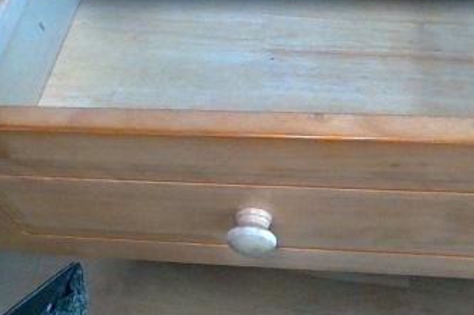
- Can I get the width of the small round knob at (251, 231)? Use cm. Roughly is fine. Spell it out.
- Two centimetres
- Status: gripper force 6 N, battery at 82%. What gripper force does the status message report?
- It reports 6 N.
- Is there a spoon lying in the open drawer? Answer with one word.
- No
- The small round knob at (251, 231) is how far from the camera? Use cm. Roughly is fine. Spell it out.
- Twenty-eight centimetres
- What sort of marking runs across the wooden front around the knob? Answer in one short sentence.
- Thin, darker orange-brown lines run across the wood above and below the knob.
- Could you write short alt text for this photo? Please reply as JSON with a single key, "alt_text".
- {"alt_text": "An open, empty wooden drawer with a round knob on its front, seen from above."}
